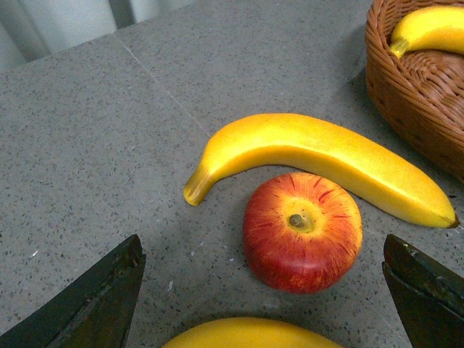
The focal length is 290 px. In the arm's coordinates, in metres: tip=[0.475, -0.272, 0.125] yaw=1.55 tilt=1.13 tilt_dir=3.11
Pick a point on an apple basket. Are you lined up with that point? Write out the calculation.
Apple basket: at (416, 90)
Where the gripper would land if lowered straight down: (238, 302)
Error right in the picture ~ 0.124 m
Error up in the picture ~ 0.132 m
Picture right, in the arm's axes = (cos(yaw), sin(yaw)) = (cos(1.55), sin(1.55)) = (0.021, 1.000)
Picture up, in the arm's axes = (-sin(yaw), cos(yaw)) = (-1.000, 0.021)
Move = error right * picture right + error up * picture up = 0.124 * (0.021, 1.000) + 0.132 * (-1.000, 0.021) = (-0.129, 0.127) m
Goal = tip + move = (0.475, -0.272) + (-0.129, 0.127) = (0.346, -0.145) m
Distance to move = sqrt((-0.129)**2 + 0.127**2) = 0.181 m
Lined up (within 0.02 m)? 0.181 >= 0.02, so no
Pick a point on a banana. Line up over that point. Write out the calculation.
Banana: at (307, 143)
Where the gripper would land if lowered straight down: (238, 302)
Error right in the picture ~ 0.048 m
Error up in the picture ~ 0.104 m
Picture right, in the arm's axes = (cos(yaw), sin(yaw)) = (cos(1.55), sin(1.55)) = (0.021, 1.000)
Picture up, in the arm's axes = (-sin(yaw), cos(yaw)) = (-1.000, 0.021)
Move = error right * picture right + error up * picture up = 0.048 * (0.021, 1.000) + 0.104 * (-1.000, 0.021) = (-0.103, 0.050) m
Goal = tip + move = (0.475, -0.272) + (-0.103, 0.050) = (0.372, -0.222) m
Distance to move = sqrt((-0.103)**2 + 0.050**2) = 0.114 m
Lined up to begin with (within 0.02 m)? 0.114 >= 0.02, so no
